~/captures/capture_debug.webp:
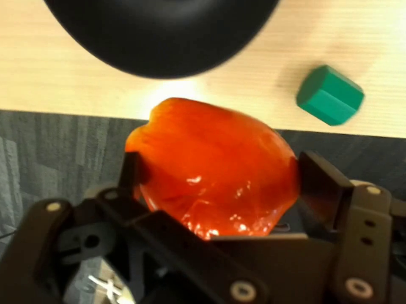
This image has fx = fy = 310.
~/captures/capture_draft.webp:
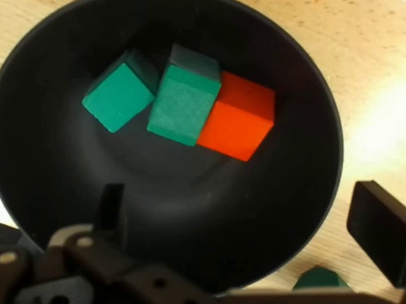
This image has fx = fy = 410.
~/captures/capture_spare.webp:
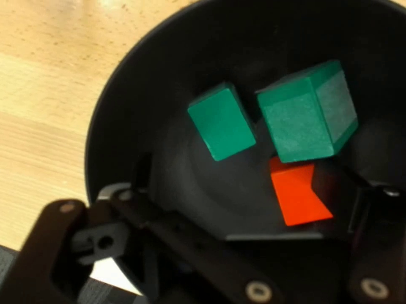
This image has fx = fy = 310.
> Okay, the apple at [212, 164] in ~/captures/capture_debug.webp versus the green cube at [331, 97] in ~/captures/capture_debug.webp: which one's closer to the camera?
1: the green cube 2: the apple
2
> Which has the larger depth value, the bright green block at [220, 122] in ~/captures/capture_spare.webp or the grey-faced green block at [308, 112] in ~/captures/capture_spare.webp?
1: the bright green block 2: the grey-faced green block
1
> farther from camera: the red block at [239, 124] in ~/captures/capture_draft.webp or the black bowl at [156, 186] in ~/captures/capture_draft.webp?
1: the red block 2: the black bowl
2
